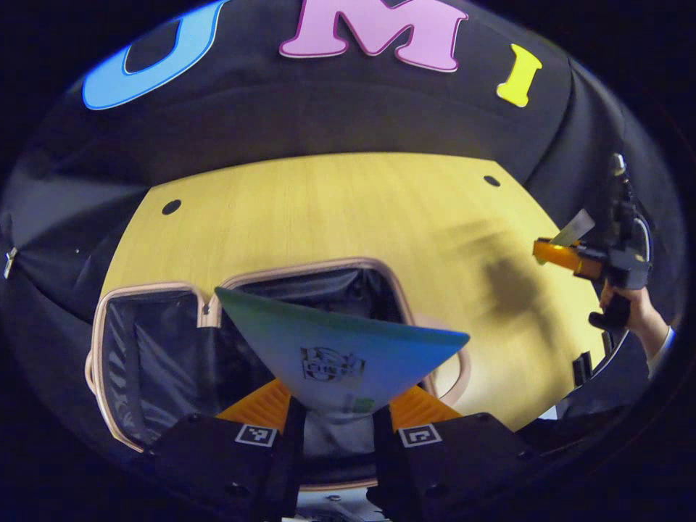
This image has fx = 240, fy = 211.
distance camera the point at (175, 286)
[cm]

23.0 centimeters

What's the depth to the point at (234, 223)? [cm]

40.0 centimeters

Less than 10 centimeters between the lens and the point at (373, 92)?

no

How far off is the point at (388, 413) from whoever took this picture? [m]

0.082 meters

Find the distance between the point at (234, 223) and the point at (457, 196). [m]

0.495 meters

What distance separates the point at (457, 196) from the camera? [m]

0.489 meters

